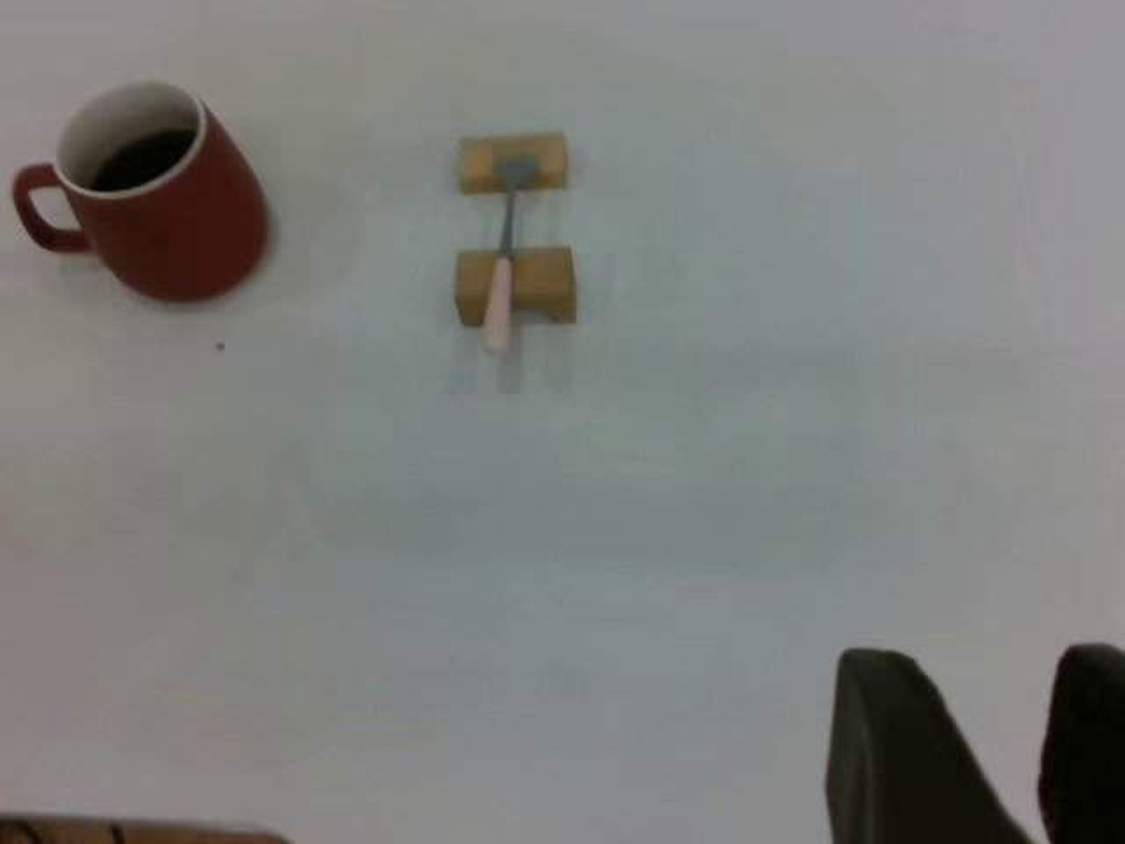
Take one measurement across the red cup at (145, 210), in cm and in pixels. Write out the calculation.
Real size ~ 9.4 cm
Edge pixels: (100, 256), (224, 132)
Size in pixels = sqrt((224 - 100)**2 + (256 - 132)**2) = 175 px
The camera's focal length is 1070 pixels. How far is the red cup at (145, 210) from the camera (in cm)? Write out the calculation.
Distance from the camera = focal length * real size / size in pixels = 1070 * 9.4 / 175 = 57.5 cm
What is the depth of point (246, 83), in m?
0.693
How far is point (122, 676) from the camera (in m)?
0.505
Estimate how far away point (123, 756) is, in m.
0.486
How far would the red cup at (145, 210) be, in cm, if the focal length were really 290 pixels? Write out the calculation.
Distance from the camera = focal length * real size / size in pixels = 290 * 9.4 / 175 = 15.6 cm
